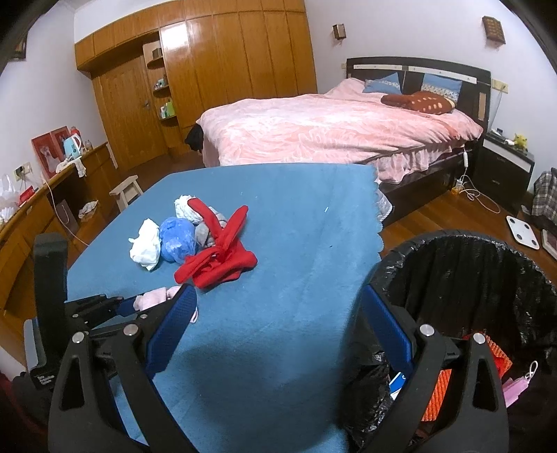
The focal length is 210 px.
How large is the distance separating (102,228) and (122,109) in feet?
8.320

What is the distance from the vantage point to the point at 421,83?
134.0 centimetres

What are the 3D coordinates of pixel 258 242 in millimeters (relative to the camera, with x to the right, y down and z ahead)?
(-30, 20, 294)

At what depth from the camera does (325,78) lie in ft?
8.973

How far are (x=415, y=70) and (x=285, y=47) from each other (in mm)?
2067

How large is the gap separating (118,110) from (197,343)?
12.771ft

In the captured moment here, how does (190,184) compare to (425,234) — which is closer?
(425,234)

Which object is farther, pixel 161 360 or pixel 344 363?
pixel 344 363

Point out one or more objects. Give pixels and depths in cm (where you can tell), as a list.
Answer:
- side counter (35,216)
- black-lined trash bin (470,265)
- wooden wardrobe (209,70): 225.9 cm
- stool (127,192): 153.8 cm

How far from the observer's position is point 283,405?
12.8 centimetres

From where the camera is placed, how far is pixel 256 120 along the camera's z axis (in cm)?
75.7

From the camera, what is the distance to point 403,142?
76.9 centimetres

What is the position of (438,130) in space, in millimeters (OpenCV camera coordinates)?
(858, -525, 823)

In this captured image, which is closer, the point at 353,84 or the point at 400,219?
the point at 400,219

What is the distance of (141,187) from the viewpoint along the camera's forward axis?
2059 mm

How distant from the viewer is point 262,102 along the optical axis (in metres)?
1.615

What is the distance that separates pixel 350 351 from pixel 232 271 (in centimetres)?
15.7

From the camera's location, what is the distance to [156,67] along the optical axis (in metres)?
2.035
